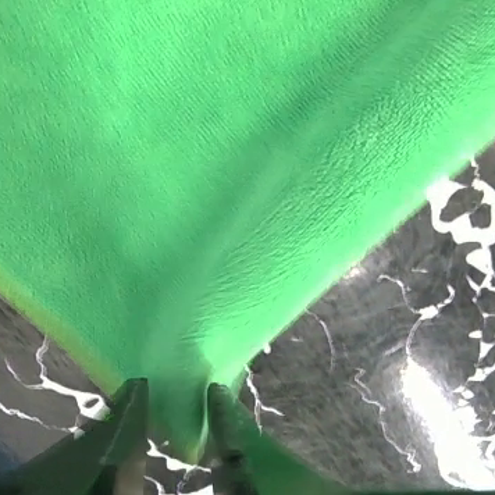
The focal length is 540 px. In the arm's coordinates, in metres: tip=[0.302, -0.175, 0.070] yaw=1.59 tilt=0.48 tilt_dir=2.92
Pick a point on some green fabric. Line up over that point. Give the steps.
Green fabric: at (159, 163)
Where the gripper would land: (177, 394)
Error right in the image: about -0.002 m
Error up in the image: about 0.057 m
Image right, in the arm's axes = (cos(yaw), sin(yaw)) = (cos(1.59), sin(1.59)) = (-0.019, 1.000)
Image up, in the arm's axes = (-sin(yaw), cos(yaw)) = (-1.000, -0.019)
Move = error right * image right + error up * image up = -0.002 * (-0.019, 1.000) + 0.057 * (-1.000, -0.019) = (-0.057, -0.003) m
New position = tip + move = (0.302, -0.175) + (-0.057, -0.003) = (0.245, -0.178) m
Distance to move = sqrt((-0.057)^2 + (-0.003)^2) = 0.057 m
Lined up before the move (within 0.02 m)? 0.057 >= 0.02, so no
